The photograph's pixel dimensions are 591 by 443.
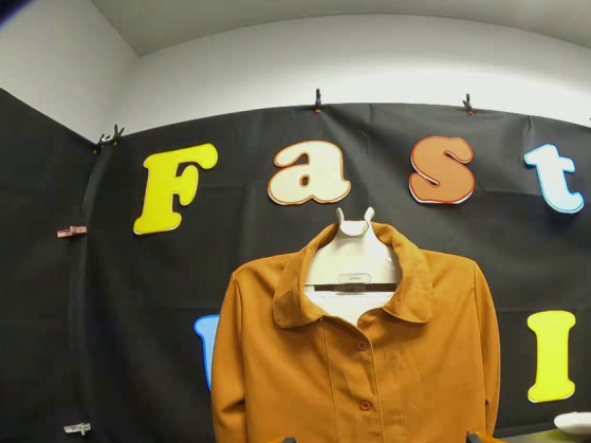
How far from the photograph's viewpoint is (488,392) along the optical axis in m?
0.364

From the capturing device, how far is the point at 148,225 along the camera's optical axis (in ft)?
3.209

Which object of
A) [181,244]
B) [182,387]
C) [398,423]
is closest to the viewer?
[398,423]

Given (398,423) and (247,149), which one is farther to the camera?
(247,149)

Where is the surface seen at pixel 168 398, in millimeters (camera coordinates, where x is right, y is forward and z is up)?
(-382, 790, -511)

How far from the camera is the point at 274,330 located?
0.468 metres

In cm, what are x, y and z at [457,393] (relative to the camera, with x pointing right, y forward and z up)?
(21.1, 37.1, -26.2)

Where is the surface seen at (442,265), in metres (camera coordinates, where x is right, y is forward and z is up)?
(0.217, 0.477, -0.071)

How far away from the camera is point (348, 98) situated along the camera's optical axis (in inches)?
43.55

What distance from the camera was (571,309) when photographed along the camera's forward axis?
29.80 inches

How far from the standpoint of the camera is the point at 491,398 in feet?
1.179

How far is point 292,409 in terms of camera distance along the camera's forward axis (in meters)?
0.407

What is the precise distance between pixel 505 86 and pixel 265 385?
54.34 inches

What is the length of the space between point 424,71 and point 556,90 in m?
0.583

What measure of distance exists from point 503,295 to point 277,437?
756mm

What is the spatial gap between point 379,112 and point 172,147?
66.5 cm

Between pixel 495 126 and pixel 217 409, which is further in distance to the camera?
pixel 495 126

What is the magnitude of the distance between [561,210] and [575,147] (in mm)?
341

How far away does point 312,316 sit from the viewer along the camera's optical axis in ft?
1.446

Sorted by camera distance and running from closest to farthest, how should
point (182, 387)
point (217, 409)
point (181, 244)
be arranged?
1. point (217, 409)
2. point (182, 387)
3. point (181, 244)

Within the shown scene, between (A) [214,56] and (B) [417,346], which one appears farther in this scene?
(A) [214,56]

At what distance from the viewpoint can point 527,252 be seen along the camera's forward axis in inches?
33.17

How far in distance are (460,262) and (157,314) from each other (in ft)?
2.569
